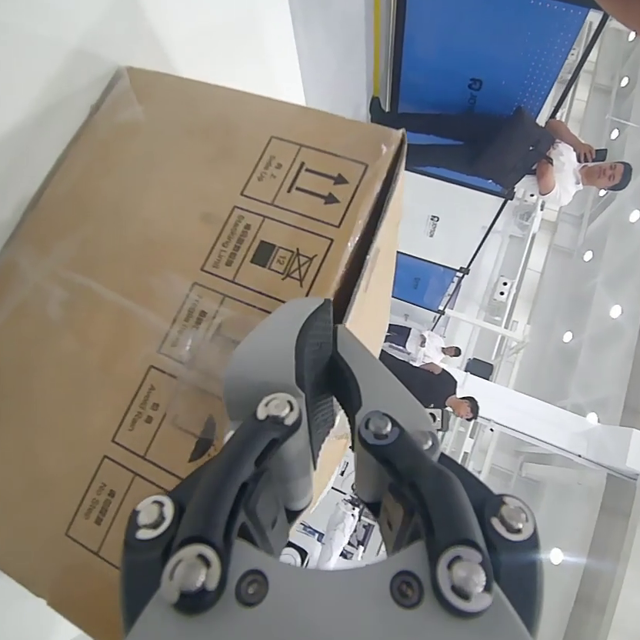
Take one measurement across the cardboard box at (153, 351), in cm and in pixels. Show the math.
Physical size ~ 23.1 cm
Opposite edges: (6, 572), (314, 111)
Size in pixels = sqrt((314 - 6)**2 + (572 - 111)**2) = 554 px
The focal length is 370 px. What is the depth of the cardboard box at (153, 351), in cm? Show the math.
Depth = focal length * physical size / size in pixels = 370 * 23.1 / 554 = 15.4 cm
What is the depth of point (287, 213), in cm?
15.6
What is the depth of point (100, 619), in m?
0.12
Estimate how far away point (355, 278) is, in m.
0.16
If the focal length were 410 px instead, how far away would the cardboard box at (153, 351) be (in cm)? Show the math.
Depth = focal length * physical size / size in pixels = 410 * 23.1 / 554 = 17.1 cm
